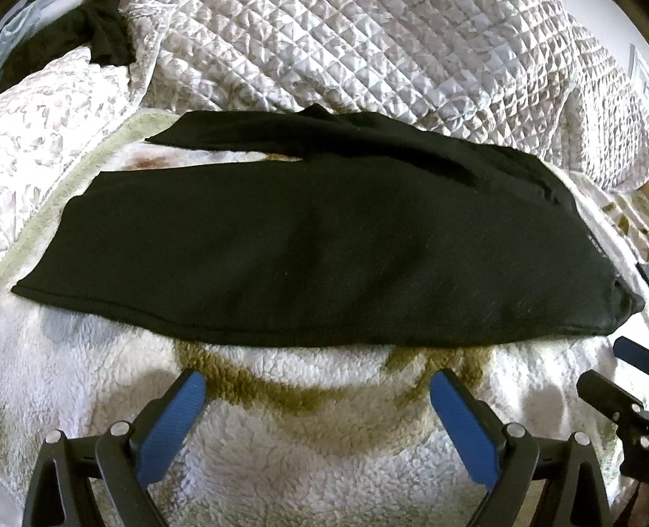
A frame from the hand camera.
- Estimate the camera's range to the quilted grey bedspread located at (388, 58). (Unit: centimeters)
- 35.1 cm
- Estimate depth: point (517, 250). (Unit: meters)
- 0.184 m
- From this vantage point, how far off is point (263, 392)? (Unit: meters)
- 0.104 m
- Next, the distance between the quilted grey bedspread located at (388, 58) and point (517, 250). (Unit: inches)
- 14.4 in
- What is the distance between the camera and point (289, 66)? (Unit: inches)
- 13.5 in
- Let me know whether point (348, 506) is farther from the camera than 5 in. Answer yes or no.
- no
